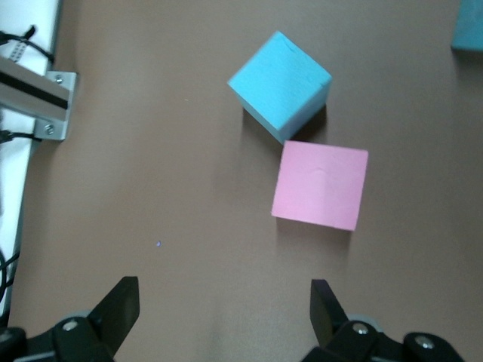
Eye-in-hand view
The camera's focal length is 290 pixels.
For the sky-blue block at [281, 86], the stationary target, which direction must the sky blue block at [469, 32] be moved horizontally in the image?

left

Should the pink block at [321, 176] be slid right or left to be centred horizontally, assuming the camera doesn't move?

left

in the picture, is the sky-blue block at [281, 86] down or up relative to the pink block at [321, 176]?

up

